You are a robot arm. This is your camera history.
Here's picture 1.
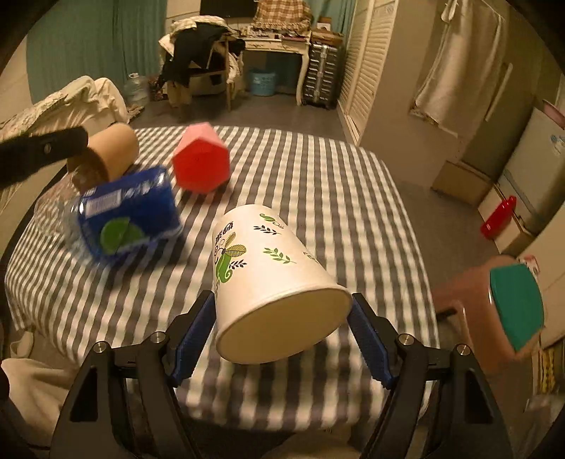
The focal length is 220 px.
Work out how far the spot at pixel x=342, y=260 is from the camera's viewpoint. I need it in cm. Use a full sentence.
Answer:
The spot at pixel x=342, y=260 has a depth from the camera of 20.2 cm.
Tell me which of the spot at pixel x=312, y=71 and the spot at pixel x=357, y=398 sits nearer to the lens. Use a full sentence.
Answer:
Between the spot at pixel x=312, y=71 and the spot at pixel x=357, y=398, the one more in the foreground is the spot at pixel x=357, y=398.
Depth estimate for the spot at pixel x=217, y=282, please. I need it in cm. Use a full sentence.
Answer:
In camera coordinates, the spot at pixel x=217, y=282 has a depth of 10.5 cm.
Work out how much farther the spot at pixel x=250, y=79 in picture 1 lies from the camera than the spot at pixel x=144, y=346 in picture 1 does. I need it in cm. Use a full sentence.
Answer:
The additional distance from the camera to the spot at pixel x=250, y=79 in picture 1, beyond the spot at pixel x=144, y=346 in picture 1, is 192.3 cm.
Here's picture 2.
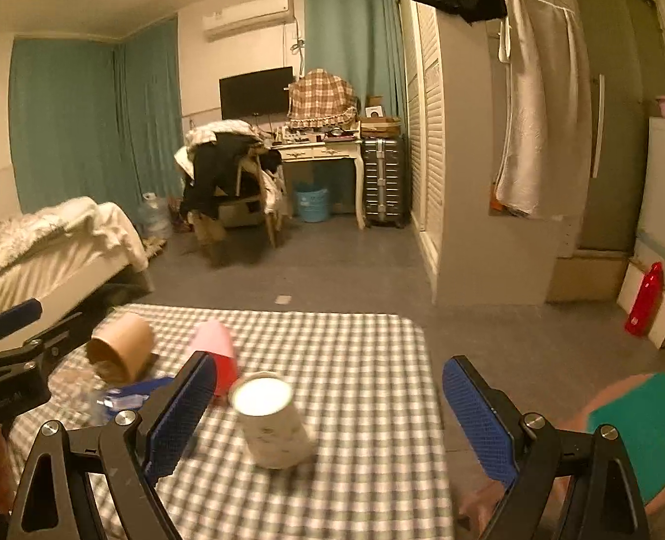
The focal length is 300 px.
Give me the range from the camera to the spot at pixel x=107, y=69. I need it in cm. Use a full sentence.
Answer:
The spot at pixel x=107, y=69 appears at a camera distance of 225.2 cm.
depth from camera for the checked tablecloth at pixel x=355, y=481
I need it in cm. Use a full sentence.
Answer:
The camera sees the checked tablecloth at pixel x=355, y=481 at a depth of 23.2 cm.
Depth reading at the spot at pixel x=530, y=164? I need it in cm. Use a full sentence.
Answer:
The distance between the lens and the spot at pixel x=530, y=164 is 96.2 cm.
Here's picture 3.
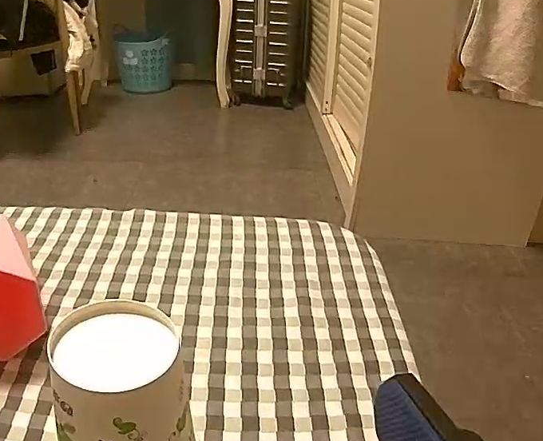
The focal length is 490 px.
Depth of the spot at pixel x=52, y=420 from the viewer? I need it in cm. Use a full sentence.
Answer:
From the lens, the spot at pixel x=52, y=420 is about 23.1 cm away.
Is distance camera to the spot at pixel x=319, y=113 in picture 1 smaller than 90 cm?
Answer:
Nope
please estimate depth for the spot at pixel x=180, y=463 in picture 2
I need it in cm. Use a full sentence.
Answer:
The spot at pixel x=180, y=463 in picture 2 appears at a camera distance of 24.2 cm.
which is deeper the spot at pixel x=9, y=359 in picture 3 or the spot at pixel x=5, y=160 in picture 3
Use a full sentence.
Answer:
Depth comparison of the spot at pixel x=9, y=359 in picture 3 and the spot at pixel x=5, y=160 in picture 3: the farther is the spot at pixel x=5, y=160 in picture 3.
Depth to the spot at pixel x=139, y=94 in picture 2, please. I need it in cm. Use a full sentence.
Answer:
From where the picture was taken, the spot at pixel x=139, y=94 in picture 2 is about 261.1 cm away.
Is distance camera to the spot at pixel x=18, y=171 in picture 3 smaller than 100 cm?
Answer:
Nope
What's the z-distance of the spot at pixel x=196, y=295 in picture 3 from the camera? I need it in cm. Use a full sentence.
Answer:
The range from the camera to the spot at pixel x=196, y=295 in picture 3 is 33.8 cm.
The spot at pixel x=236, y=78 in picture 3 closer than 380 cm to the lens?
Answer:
Yep
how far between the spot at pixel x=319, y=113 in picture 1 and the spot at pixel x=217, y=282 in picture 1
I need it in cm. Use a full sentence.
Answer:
The Euclidean distance from the spot at pixel x=319, y=113 in picture 1 to the spot at pixel x=217, y=282 in picture 1 measures 220.6 cm.
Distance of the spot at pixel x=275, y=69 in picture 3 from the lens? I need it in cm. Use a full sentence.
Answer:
The spot at pixel x=275, y=69 in picture 3 lies at roughly 229.1 cm from the camera.
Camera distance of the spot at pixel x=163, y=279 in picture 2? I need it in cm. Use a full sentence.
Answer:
The estimated depth of the spot at pixel x=163, y=279 in picture 2 from the camera is 183.1 cm.
